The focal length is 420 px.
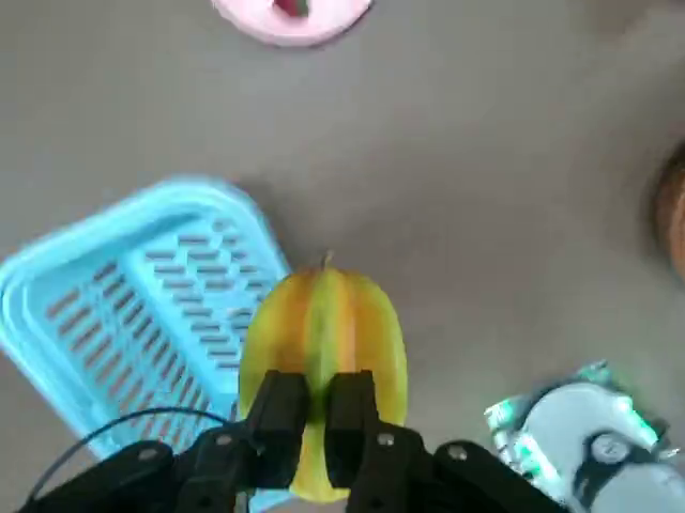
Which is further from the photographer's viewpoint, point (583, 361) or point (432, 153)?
point (583, 361)

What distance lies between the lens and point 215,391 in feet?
1.82

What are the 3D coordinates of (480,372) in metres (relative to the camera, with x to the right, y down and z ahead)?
(0.197, 0.164, 0.606)

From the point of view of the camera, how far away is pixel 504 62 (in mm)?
462

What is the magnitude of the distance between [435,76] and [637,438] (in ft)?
1.75

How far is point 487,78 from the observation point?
1.532 ft

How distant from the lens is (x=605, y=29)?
460 millimetres

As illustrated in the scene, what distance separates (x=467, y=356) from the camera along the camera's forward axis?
1.948 ft

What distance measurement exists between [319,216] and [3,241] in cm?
36.8

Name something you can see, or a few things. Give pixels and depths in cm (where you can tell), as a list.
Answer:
- blue plastic basket (118, 289): 46.3 cm
- yellow star fruit (322, 338)

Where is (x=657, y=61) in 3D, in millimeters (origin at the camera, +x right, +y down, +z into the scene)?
(363, -232, 478)

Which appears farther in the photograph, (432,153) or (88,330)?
(432,153)

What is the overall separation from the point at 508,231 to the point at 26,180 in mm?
574

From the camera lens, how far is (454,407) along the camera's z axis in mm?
623

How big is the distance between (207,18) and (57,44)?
0.502 ft

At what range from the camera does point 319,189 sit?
1.613 ft

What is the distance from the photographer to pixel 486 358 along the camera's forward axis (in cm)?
59.8

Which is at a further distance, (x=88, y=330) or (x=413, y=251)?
(x=413, y=251)
